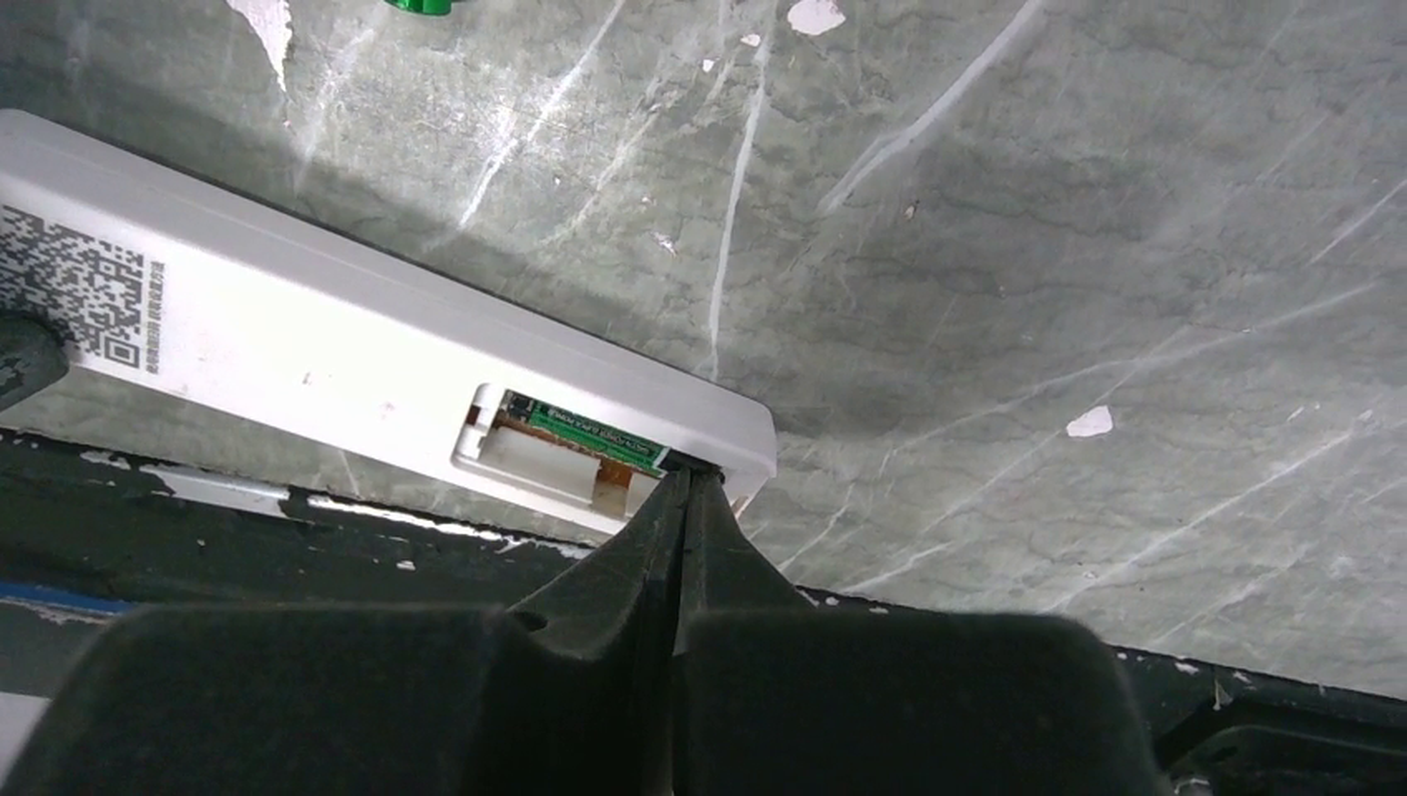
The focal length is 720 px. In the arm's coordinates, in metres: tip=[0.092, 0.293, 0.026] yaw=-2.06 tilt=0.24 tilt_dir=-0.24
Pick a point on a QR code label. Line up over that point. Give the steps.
QR code label: pixel (80, 282)
Going straight down, the gripper lands at: (696, 428)
Error right in the picture ~ -0.098 m
Error up in the picture ~ 0.050 m
Picture right, in the arm's axes = (cos(yaw), sin(yaw)) = (cos(-2.06), sin(-2.06)) = (-0.470, -0.883)
Picture up, in the arm's axes = (-sin(yaw), cos(yaw)) = (0.883, -0.470)
Move = error right * picture right + error up * picture up = -0.098 * (-0.470, -0.883) + 0.050 * (0.883, -0.470) = (0.090, 0.063) m
New position = tip + move = (0.092, 0.293) + (0.090, 0.063) = (0.182, 0.356) m
Distance to move = sqrt(0.090**2 + 0.063**2) = 0.110 m
Lined up before moving (within 0.02 m)? 0.110 >= 0.02, so no
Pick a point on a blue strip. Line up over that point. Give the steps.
Blue strip: pixel (42, 596)
Going straight down, the gripper lands at: (696, 428)
Error right in the picture ~ -0.186 m
Error up in the picture ~ -0.061 m
Picture right, in the arm's axes = (cos(yaw), sin(yaw)) = (cos(-2.06), sin(-2.06)) = (-0.470, -0.883)
Picture up, in the arm's axes = (-sin(yaw), cos(yaw)) = (0.883, -0.470)
Move = error right * picture right + error up * picture up = -0.186 * (-0.470, -0.883) + (-0.061) * (0.883, -0.470) = (0.034, 0.193) m
New position = tip + move = (0.092, 0.293) + (0.034, 0.193) = (0.126, 0.486) m
Distance to move = sqrt(0.034**2 + 0.193**2) = 0.196 m
Lined up before moving (within 0.02 m)? 0.196 >= 0.02, so no
